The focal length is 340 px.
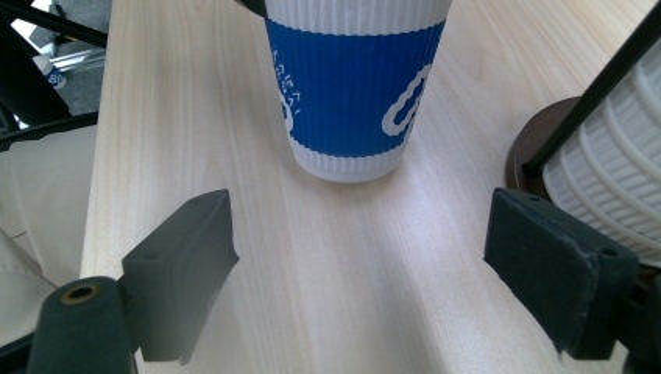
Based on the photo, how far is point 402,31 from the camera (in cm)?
10.3

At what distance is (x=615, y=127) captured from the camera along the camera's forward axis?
0.115m

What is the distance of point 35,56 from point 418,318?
1.550 m

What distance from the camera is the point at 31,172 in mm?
292

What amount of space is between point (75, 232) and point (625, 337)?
341mm

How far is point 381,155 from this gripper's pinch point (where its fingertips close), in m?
0.043

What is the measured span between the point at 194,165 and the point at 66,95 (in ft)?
4.249

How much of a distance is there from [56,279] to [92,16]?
1.457 metres

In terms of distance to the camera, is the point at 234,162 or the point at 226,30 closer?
the point at 234,162

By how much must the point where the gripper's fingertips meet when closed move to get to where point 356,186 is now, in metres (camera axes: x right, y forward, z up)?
(0.005, 0.065, 0.007)

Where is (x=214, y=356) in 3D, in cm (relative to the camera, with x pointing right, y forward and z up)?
(-5.0, 14.5, -7.3)

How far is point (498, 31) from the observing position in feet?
0.727

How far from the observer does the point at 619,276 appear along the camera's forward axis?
2.48 inches

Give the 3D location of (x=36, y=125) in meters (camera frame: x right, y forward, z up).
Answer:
(-0.383, 0.439, 0.080)

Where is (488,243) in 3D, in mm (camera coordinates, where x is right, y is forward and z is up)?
(45, 96, -16)

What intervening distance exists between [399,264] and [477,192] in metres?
0.055

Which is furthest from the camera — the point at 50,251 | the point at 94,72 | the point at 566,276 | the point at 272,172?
the point at 94,72

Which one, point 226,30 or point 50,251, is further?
point 50,251

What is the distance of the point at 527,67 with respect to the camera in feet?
0.674

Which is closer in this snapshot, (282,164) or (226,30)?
(282,164)

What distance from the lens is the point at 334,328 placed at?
5.78 inches

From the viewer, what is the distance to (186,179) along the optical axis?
7.35 inches

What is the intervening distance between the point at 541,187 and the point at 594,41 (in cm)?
12.6

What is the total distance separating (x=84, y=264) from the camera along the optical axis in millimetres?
166

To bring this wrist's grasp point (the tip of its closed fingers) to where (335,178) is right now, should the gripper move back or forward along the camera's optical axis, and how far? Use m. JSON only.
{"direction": "forward", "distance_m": 0.046}

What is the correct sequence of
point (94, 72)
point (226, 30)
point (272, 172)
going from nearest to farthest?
1. point (272, 172)
2. point (226, 30)
3. point (94, 72)

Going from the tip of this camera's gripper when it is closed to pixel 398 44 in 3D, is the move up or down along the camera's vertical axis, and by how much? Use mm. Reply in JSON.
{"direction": "up", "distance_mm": 51}
